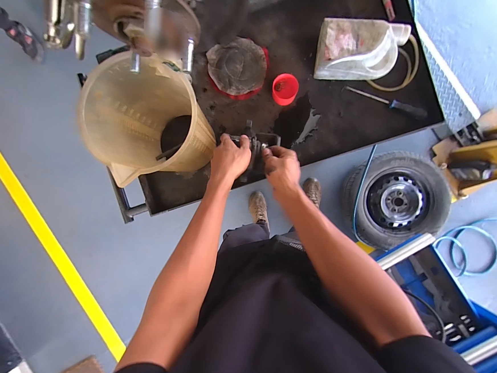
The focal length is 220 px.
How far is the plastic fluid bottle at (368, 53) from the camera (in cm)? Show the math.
Edge pixels: (318, 38), (407, 41)
Physical size ~ 23.1 cm
Size in the image = sqrt((407 - 318)**2 + (41 - 38)**2) = 89 px
Distance from the camera = focal length * physical size / size in the image = 220 * 23.1 / 89 = 57.1 cm
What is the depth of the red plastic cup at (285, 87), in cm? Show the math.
Edge pixels: (284, 73), (284, 106)
Physical size ~ 9.1 cm
Size in the image = 106 - 73 = 33 px
Distance from the camera = focal length * physical size / size in the image = 220 * 9.1 / 33 = 60.7 cm
